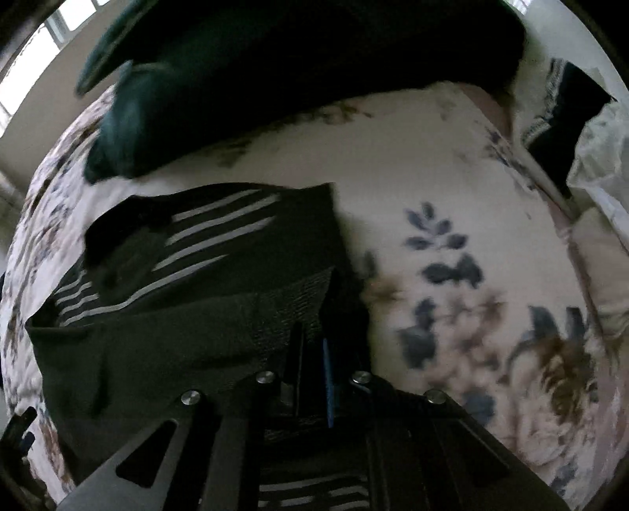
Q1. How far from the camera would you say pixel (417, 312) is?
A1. It's about 17.3 cm away.

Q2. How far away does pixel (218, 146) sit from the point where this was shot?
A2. 26.1 cm.

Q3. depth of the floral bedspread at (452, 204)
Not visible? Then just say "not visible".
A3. I'd say 19.7 cm.

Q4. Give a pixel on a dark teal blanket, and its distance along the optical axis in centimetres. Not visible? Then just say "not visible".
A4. (275, 71), 19.3 cm

